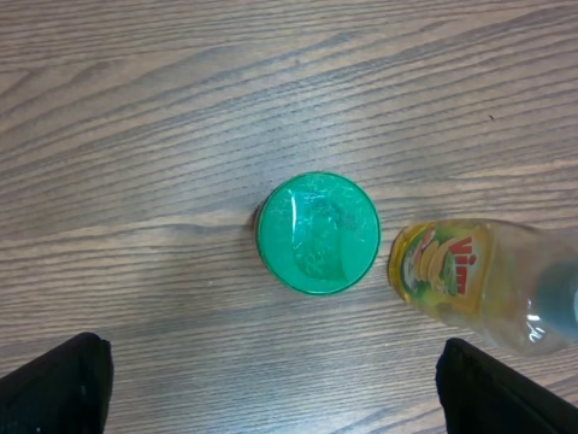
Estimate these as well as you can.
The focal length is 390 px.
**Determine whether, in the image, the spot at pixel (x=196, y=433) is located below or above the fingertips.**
The spot at pixel (x=196, y=433) appears below the fingertips in the image.

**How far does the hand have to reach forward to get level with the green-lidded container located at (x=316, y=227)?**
4.4 inches along the approach axis.

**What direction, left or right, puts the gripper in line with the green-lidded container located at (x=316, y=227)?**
Pretty sure it's right.

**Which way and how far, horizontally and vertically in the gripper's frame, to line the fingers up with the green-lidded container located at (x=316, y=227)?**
You'd move 0.9 inches to the right and 0.9 inches down.

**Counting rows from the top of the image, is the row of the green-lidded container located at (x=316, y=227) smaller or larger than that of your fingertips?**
The row number is smaller for the green-lidded container located at (x=316, y=227).

